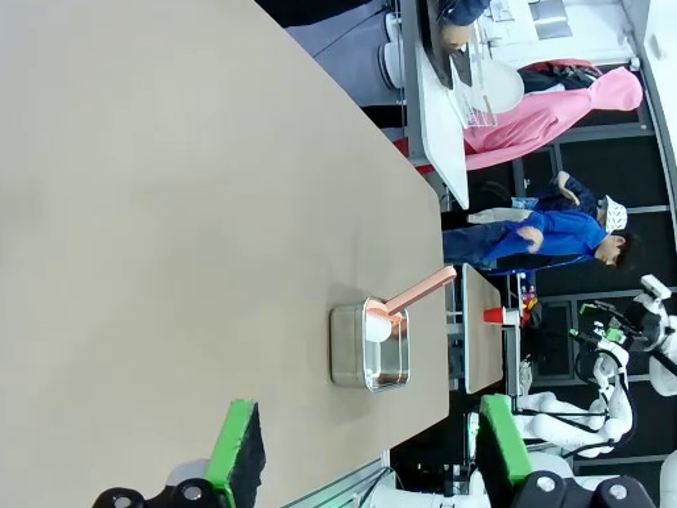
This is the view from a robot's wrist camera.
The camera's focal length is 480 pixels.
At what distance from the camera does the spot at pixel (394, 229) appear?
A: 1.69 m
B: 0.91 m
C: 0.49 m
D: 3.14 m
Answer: B
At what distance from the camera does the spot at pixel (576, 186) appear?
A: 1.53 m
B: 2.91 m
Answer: B
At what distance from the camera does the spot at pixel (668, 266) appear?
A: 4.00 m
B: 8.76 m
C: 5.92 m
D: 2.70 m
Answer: A
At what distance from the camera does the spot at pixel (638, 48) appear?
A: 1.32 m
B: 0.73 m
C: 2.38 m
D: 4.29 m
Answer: D
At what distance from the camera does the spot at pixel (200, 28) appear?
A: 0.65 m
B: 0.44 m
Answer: B
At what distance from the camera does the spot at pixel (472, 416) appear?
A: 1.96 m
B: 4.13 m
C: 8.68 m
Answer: A
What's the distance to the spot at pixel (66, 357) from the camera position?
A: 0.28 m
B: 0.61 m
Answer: A
